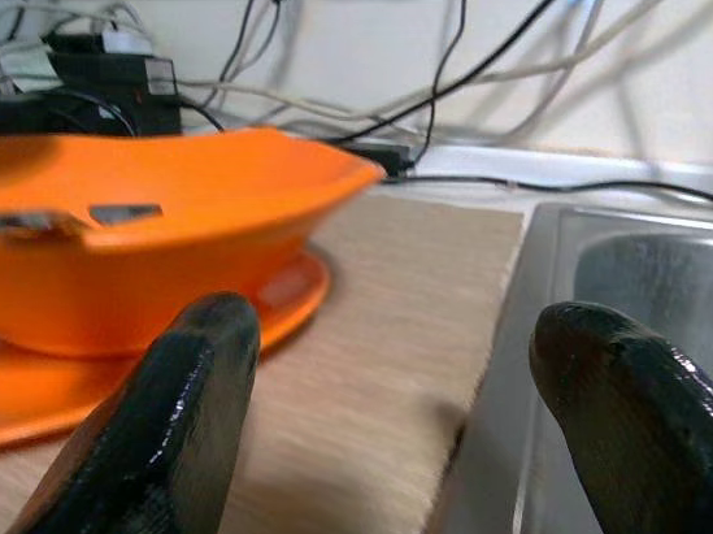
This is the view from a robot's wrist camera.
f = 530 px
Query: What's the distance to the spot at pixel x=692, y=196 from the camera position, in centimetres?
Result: ~46cm.
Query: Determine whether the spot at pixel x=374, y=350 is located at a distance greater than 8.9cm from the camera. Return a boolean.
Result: True
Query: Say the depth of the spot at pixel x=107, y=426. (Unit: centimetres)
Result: ~6cm.
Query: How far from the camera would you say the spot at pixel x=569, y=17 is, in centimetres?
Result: ~46cm.
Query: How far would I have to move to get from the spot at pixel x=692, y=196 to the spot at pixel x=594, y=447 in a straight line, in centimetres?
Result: ~47cm.
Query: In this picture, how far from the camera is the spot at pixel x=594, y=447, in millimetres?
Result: ~80mm.
